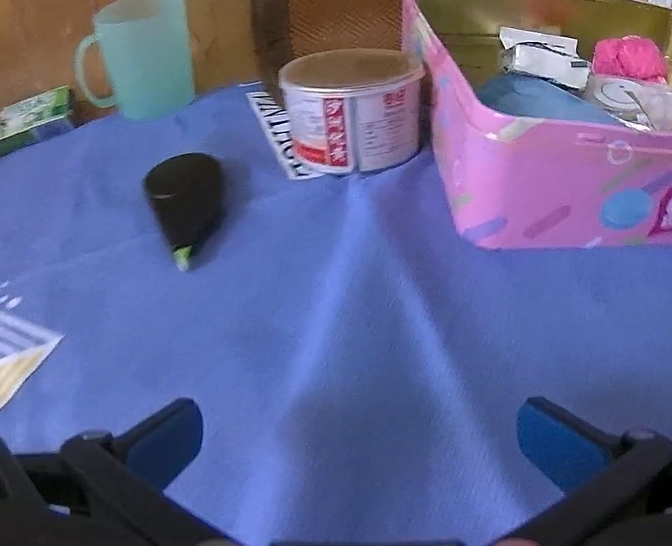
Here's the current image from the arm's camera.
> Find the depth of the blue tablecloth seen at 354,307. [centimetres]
20.2 centimetres
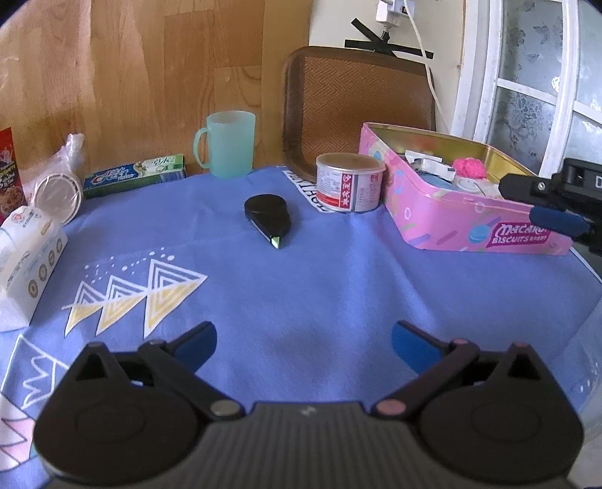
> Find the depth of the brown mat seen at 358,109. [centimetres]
48.9 centimetres
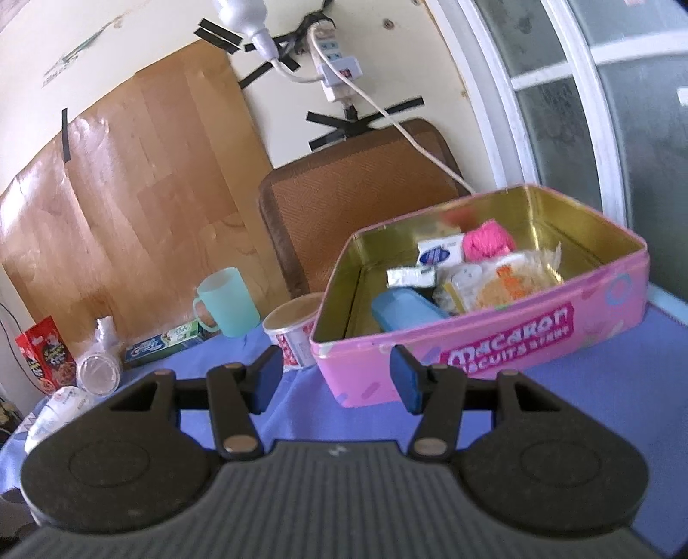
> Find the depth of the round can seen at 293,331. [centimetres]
32.6 centimetres
